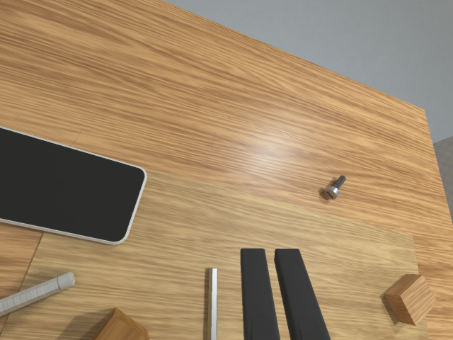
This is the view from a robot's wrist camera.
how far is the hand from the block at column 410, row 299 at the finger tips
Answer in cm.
25.9 cm away.
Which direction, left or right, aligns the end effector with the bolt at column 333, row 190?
Pretty sure it's right.
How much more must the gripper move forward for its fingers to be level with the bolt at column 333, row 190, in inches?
Close to 6.6 in.
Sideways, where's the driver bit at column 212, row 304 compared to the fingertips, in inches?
1.2 in to the left.
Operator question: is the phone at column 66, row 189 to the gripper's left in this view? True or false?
true
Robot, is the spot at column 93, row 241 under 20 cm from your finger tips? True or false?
true
